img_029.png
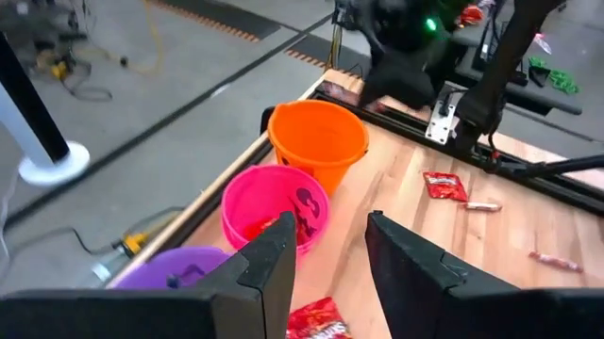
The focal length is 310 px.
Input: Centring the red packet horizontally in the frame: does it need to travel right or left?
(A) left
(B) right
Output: A
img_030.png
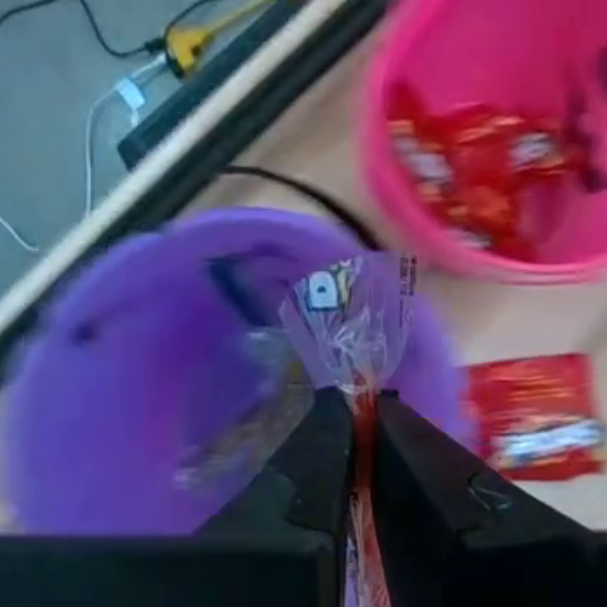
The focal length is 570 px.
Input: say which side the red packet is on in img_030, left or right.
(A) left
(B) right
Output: B
